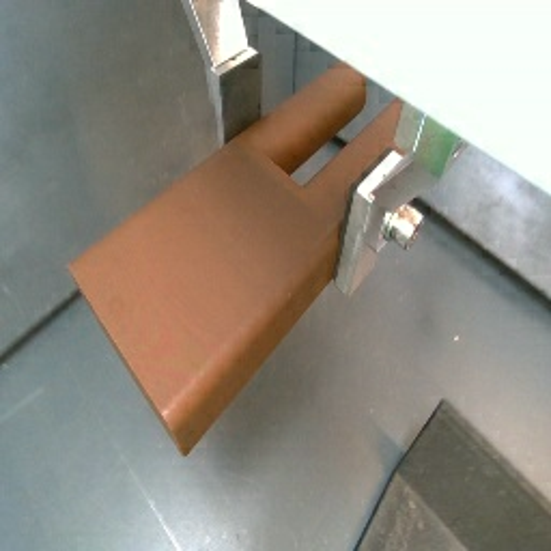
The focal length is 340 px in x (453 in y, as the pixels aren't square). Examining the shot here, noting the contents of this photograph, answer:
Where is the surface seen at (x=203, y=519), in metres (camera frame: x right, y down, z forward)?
(-0.035, 0.098, 0.180)

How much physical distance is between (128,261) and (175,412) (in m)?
0.046

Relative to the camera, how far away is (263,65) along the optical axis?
30.0 cm

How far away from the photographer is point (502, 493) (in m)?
0.162

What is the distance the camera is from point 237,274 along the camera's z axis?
115mm

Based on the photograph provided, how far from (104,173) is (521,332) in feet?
0.997

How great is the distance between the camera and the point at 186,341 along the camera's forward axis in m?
0.103

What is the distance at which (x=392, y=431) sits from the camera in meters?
0.203

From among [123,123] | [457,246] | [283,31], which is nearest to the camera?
[123,123]

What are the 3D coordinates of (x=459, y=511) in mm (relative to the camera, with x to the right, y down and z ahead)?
(98, 90, 172)

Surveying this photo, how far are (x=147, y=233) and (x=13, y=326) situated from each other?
0.490 feet

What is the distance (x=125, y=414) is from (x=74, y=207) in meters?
0.109

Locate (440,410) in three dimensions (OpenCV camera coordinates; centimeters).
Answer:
(8.8, 5.1, 17.3)

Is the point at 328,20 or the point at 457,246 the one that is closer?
the point at 328,20

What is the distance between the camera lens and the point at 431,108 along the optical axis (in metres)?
0.068

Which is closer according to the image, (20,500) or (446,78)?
(446,78)

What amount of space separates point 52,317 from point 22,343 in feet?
0.067

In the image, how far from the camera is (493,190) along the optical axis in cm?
24.8

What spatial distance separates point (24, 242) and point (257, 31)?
0.221m

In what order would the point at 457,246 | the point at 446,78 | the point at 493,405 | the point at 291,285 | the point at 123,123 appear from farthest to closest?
the point at 457,246, the point at 123,123, the point at 493,405, the point at 291,285, the point at 446,78

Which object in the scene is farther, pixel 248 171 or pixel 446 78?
pixel 248 171

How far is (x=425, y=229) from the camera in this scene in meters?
0.271

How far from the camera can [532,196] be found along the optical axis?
0.238 m
